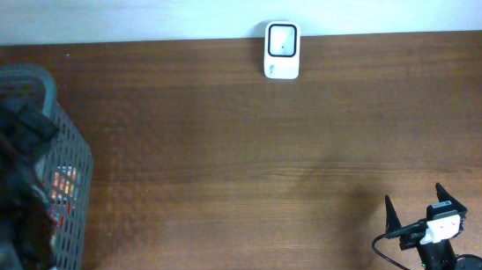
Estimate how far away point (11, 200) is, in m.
0.36
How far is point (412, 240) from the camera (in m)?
0.69
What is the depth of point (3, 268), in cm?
32.4
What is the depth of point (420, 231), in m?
0.70
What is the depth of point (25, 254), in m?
0.33
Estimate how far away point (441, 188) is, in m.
0.75
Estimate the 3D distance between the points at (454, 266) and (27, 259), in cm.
54.9
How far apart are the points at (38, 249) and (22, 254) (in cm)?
1.8
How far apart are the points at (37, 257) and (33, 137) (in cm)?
18.2
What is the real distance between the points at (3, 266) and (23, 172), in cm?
11.0
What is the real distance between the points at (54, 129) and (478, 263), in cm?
61.9
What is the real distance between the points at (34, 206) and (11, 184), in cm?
3.6
